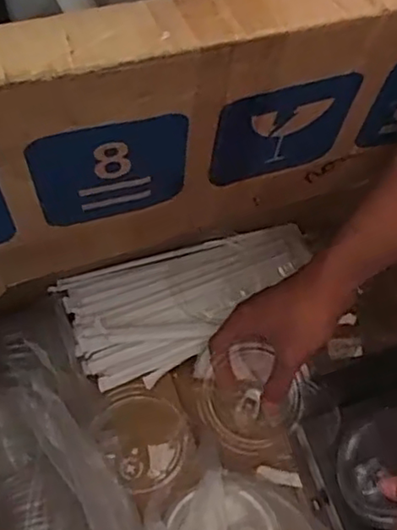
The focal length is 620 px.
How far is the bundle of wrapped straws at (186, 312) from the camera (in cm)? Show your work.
Edge pixels: (68, 319), (310, 255)
Real span ~ 24.3 cm
Span in the image = sqrt((310 - 68)**2 + (319 - 255)**2) = 250 px
Depth = focal length * real span / span in the image = 620 * 24.3 / 250 = 60.3 cm
